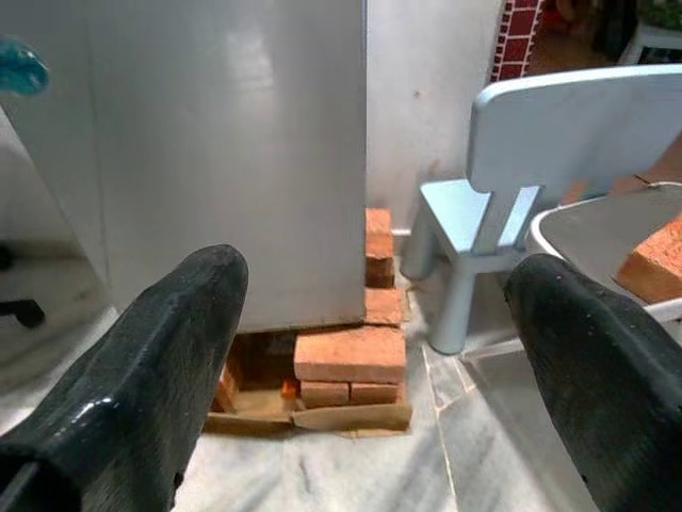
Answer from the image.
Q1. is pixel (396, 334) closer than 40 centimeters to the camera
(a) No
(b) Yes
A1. (a)

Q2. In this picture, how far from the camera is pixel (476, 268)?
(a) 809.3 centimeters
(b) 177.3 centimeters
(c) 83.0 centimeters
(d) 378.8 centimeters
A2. (c)

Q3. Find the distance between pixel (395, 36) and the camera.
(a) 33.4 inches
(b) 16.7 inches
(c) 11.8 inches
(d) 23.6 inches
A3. (a)

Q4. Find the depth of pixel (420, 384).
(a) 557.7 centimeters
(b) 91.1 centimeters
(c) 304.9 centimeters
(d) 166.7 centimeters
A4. (b)

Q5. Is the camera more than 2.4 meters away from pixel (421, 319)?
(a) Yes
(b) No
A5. (b)

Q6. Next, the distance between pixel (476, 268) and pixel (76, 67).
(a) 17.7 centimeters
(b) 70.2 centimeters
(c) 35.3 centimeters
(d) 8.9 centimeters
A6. (b)

